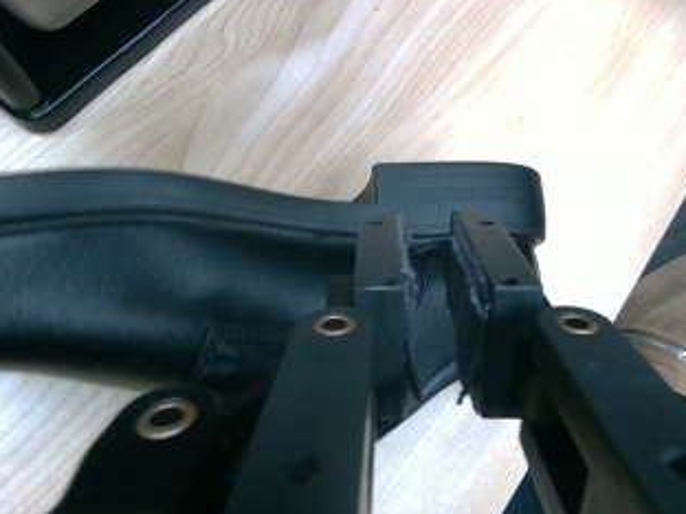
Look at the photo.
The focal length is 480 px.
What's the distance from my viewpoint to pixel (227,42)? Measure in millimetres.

274

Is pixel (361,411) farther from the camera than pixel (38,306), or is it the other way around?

pixel (38,306)

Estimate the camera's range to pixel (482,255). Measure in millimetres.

95

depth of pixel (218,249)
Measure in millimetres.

163

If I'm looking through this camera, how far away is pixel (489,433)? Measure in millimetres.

250

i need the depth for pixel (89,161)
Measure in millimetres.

250

